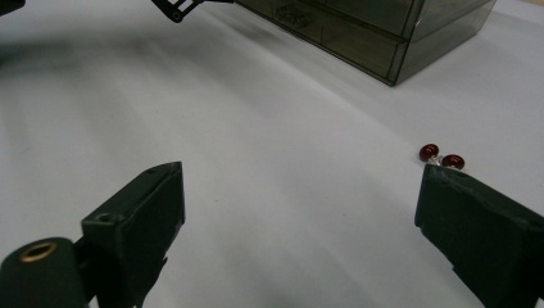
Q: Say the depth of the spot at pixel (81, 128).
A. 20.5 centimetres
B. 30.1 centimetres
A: A.
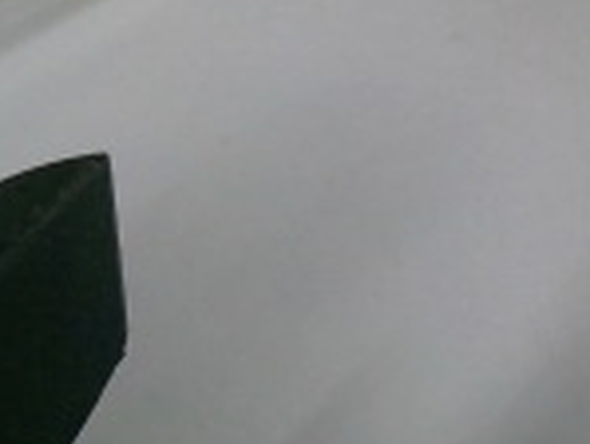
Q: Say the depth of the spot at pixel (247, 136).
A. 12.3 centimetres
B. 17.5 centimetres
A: B.
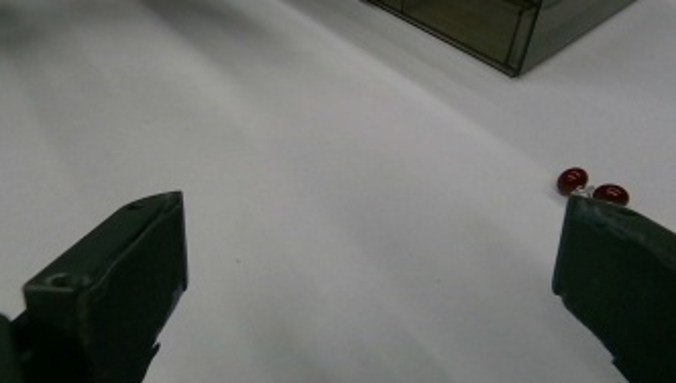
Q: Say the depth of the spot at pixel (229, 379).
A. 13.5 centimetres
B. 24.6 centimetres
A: A.
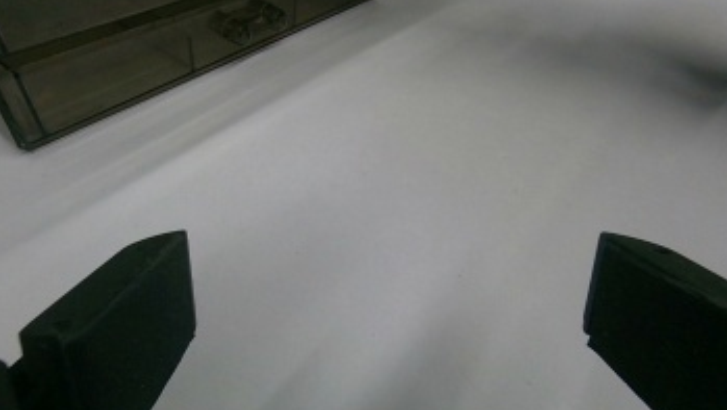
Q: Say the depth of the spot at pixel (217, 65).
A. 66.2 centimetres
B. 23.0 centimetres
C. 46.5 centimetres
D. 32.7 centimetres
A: B.
